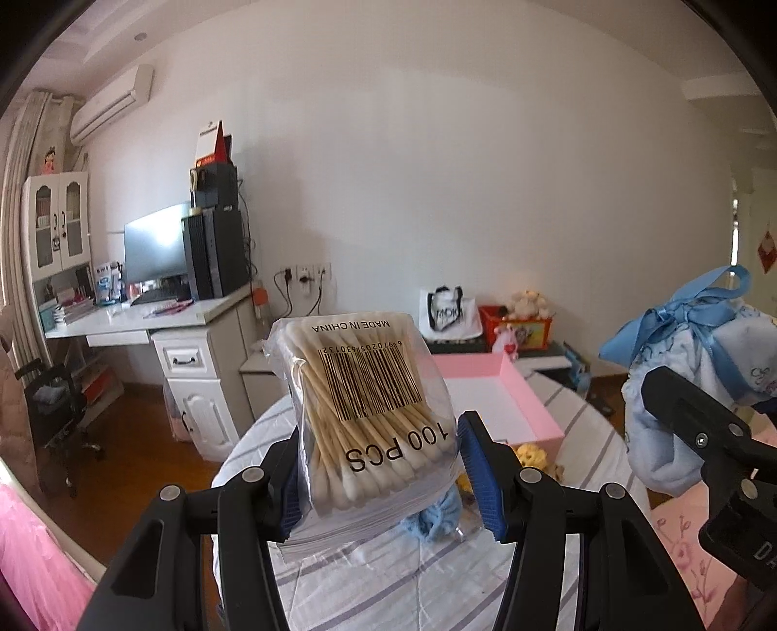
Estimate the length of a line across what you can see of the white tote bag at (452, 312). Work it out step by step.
Actual size: about 26.3 cm
Opposite edges: (419, 314), (478, 312)
Size in the image = sqrt((478 - 419)^2 + (314 - 312)^2) = 59 px
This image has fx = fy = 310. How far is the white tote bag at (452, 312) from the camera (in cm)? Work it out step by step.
Distance = focal length * actual size / size in the image = 310 * 26.3 / 59 = 138.2 cm
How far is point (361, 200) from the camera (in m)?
1.280
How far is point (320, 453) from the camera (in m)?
0.087
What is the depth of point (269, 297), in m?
1.443
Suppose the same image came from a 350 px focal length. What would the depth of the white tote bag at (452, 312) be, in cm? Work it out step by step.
Distance = focal length * actual size / size in the image = 350 * 26.3 / 59 = 156.0 cm
